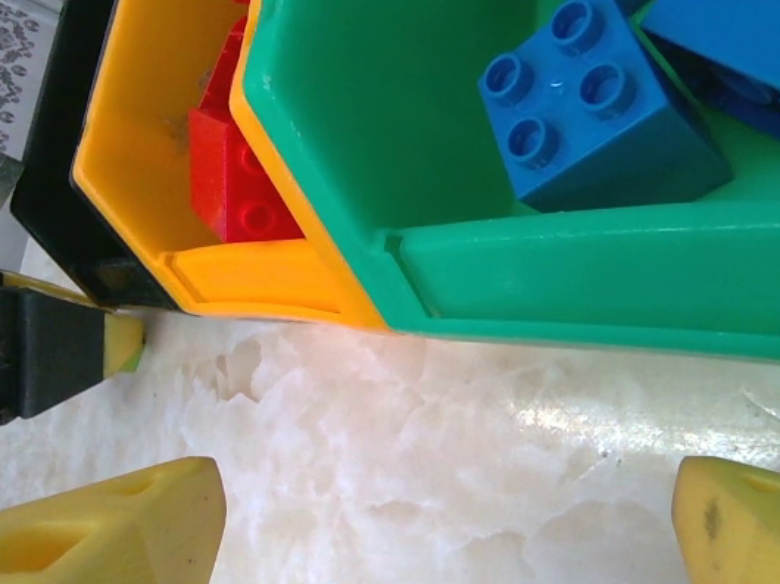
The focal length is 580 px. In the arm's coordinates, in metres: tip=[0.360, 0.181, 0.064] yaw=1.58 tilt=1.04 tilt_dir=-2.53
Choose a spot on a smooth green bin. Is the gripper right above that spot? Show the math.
Smooth green bin: pixel (392, 5)
Going straight down, the gripper lands at: (606, 481)
Gap right in the picture ≈ -0.008 m
Gap up in the picture ≈ 0.099 m
Picture right, in the arm's axes = (cos(yaw), sin(yaw)) = (cos(1.58), sin(1.58)) = (-0.009, 1.000)
Picture up, in the arm's axes = (-sin(yaw), cos(yaw)) = (-1.000, -0.009)
Move = gap right × picture right + gap up × picture up = -0.008 × (-0.009, 1.000) + 0.099 × (-1.000, -0.009) = (-0.099, -0.009) m
Target = tip + move = (0.360, 0.181) + (-0.099, -0.009) = (0.261, 0.172) m
Distance to move = √((-0.099)² + (-0.009)²) = 0.099 m
Lined up (within 0.02 m)? 0.099 ≥ 0.02, so no
